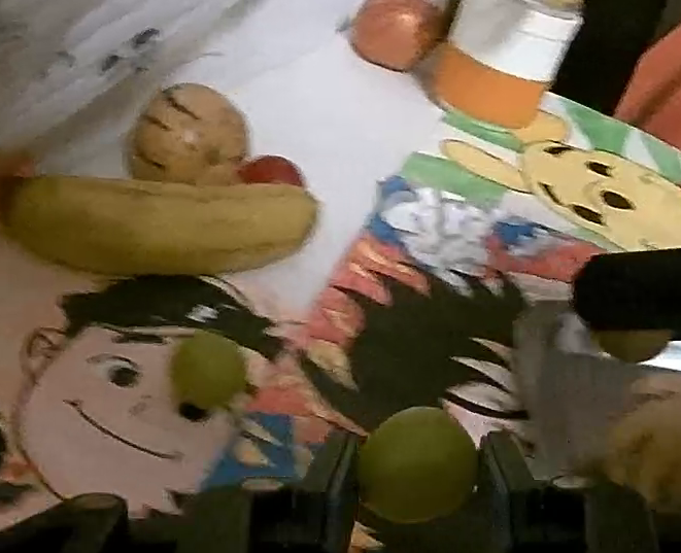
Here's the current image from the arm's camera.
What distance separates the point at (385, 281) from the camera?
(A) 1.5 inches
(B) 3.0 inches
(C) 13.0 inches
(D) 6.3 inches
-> C
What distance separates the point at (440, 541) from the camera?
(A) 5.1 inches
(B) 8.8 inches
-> B
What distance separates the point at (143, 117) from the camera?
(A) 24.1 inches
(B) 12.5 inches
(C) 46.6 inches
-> B
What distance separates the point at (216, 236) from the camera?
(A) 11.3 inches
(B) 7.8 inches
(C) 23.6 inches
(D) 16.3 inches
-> A
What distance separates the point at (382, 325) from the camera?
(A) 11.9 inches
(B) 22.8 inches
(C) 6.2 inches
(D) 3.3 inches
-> A
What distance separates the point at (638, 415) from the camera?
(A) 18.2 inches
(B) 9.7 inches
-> B
